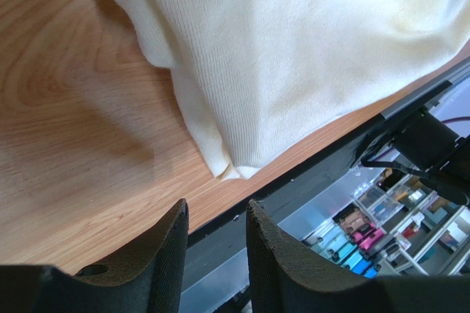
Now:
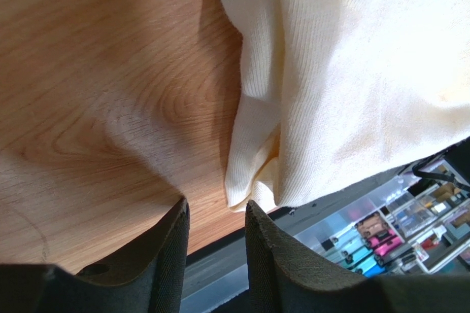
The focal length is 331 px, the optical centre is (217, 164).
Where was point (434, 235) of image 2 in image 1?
[413, 222]
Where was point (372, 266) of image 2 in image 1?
[359, 261]
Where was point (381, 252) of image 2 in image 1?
[366, 246]
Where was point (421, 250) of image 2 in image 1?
[403, 239]
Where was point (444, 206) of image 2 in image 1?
[420, 194]
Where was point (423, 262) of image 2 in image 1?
[406, 251]
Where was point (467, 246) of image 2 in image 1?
[445, 229]
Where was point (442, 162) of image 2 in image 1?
[395, 151]
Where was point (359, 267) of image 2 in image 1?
[346, 263]
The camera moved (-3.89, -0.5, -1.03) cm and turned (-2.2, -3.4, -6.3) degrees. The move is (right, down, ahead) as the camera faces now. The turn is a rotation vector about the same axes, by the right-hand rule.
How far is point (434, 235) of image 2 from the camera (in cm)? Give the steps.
Match in image 1: (413, 222)
Lens distortion: small
Corrected for the turn = (413, 222) rotated by (2.2, 3.4, 6.3) degrees = (432, 234)
Parallax in x = 432 - 434 = -2 px, too small to triangulate
Depth by eye ≈ 397.1 cm
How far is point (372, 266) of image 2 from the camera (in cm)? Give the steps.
Match in image 1: (359, 261)
Lens distortion: small
Corrected for the turn = (359, 261) rotated by (2.2, 3.4, 6.3) degrees = (370, 266)
Parallax in x = 370 - 372 = -2 px, too small to triangulate
Depth by eye ≈ 375.8 cm
